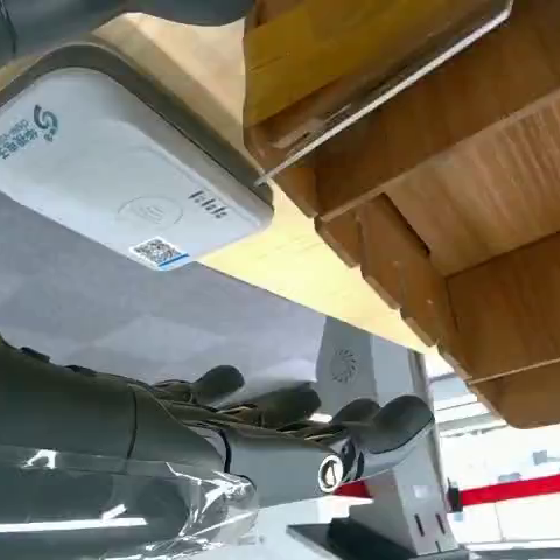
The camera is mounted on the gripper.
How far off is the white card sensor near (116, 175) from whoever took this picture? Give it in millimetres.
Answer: About 223 mm
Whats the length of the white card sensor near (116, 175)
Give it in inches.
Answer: About 4.9 in
